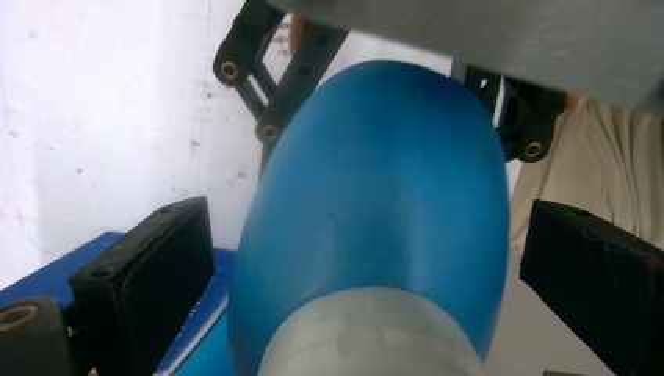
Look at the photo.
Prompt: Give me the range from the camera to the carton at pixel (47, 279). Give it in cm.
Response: 25.3

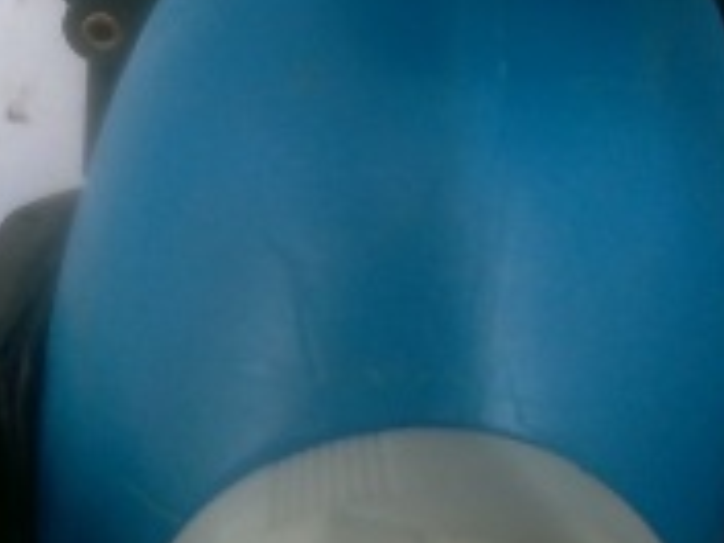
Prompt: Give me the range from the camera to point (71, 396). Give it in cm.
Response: 7.2

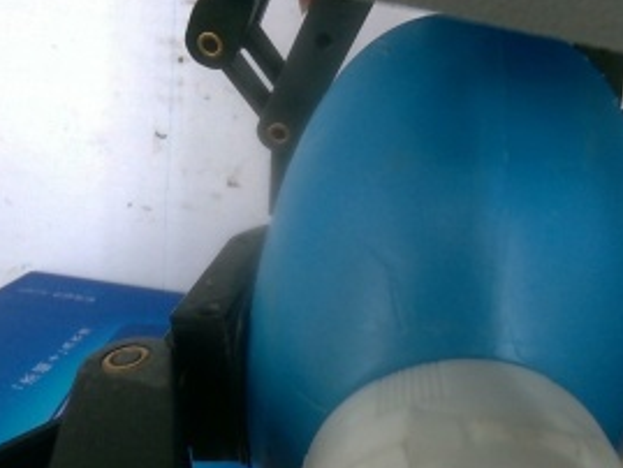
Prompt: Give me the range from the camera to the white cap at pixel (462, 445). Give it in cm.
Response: 5.0

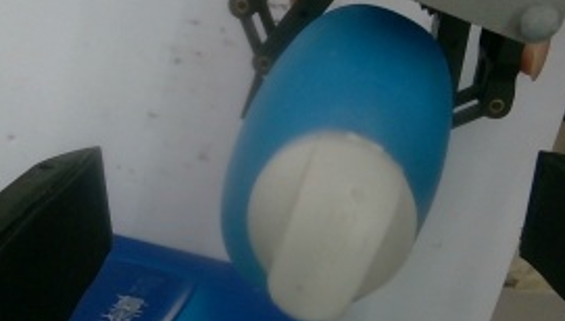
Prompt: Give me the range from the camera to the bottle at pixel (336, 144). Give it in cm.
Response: 9.8

